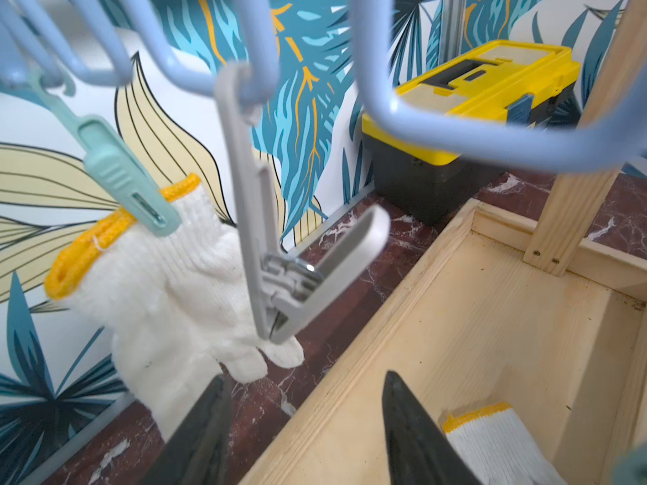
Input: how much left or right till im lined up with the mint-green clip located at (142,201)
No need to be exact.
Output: left by 0.08 metres
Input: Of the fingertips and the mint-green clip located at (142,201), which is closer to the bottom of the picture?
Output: the fingertips
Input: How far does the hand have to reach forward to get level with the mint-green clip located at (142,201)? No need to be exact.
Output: 0.08 metres
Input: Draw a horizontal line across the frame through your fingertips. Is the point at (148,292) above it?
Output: yes
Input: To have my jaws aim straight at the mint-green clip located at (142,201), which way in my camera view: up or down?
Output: up
